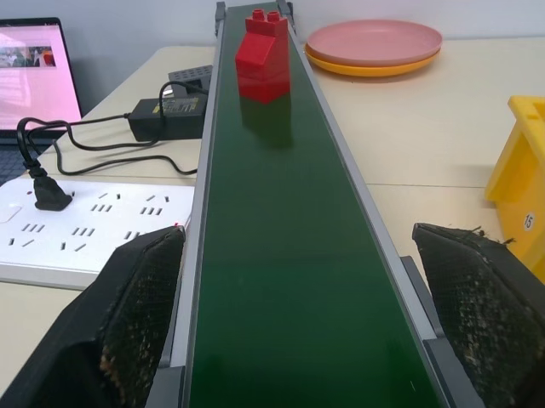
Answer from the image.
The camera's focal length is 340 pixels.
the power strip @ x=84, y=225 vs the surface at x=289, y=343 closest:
the surface at x=289, y=343
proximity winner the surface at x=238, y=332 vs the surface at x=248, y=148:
the surface at x=238, y=332
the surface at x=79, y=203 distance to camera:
27 centimetres
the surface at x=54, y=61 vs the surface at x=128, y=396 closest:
the surface at x=128, y=396
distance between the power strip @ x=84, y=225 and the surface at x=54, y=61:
61 centimetres
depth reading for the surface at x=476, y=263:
7 centimetres
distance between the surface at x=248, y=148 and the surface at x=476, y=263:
17 centimetres
